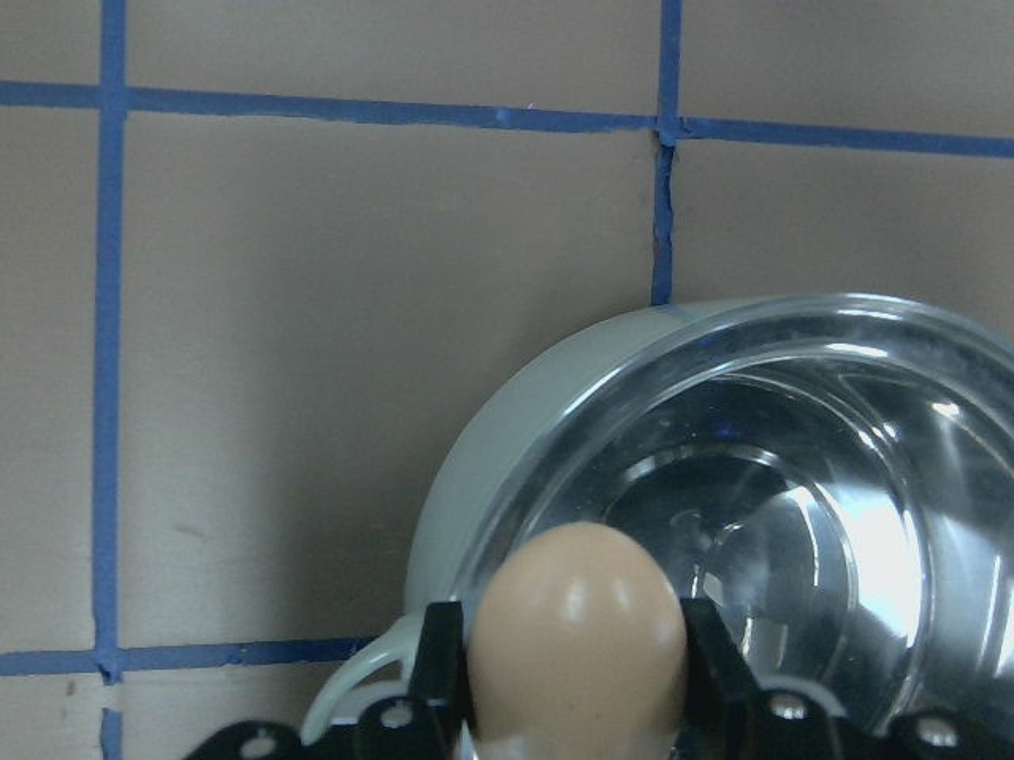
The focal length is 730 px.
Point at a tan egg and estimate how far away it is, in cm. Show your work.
Pixel: (579, 632)
Edge pixels: (469, 641), (685, 641)
Apparent size = 685 - 469 = 216 px
True size ~ 4.1 cm
Distance from the camera = focal length * true size / apparent size = 730 * 4.1 / 216 = 13.9 cm
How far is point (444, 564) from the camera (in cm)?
21.1
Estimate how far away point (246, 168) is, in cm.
28.4
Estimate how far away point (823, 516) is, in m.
0.289
